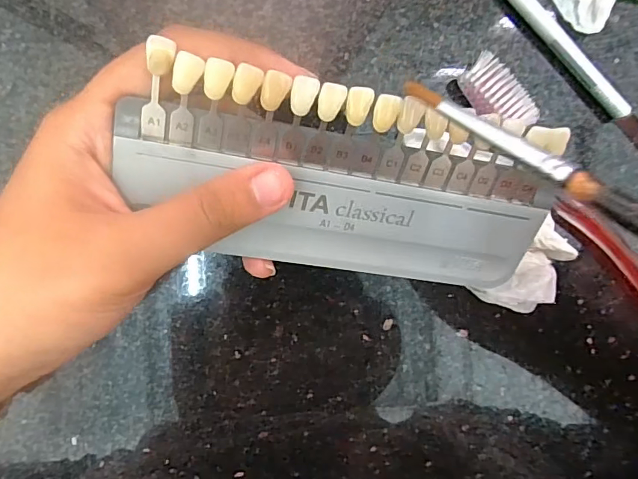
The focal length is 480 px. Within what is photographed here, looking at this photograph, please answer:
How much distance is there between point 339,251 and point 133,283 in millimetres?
73

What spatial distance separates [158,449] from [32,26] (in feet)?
0.600

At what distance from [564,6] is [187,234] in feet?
0.654

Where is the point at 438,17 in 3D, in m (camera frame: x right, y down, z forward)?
(0.052, -0.099, 0.210)

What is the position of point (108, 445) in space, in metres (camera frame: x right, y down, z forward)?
(-0.089, 0.086, 0.199)

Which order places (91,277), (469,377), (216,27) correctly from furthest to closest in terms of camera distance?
1. (469,377)
2. (216,27)
3. (91,277)

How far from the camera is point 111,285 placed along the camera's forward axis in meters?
0.133

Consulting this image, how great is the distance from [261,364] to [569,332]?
14.3cm

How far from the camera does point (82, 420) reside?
0.197 m

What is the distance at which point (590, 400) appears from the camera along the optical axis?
0.752 ft

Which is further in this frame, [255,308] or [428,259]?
[255,308]

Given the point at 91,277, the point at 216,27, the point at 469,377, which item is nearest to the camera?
the point at 91,277

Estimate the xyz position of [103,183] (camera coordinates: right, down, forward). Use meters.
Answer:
(-0.066, -0.017, 0.142)

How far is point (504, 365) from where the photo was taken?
22.3 cm

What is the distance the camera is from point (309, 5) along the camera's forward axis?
20.2 cm

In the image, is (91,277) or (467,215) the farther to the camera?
(467,215)

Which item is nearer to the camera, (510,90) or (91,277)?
(91,277)

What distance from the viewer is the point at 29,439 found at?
19.3 centimetres

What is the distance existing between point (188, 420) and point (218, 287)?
0.191ft

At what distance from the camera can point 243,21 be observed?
0.649 feet

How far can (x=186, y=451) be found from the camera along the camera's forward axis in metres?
0.204

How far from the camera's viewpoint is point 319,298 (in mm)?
210

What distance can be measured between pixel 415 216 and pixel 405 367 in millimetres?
81
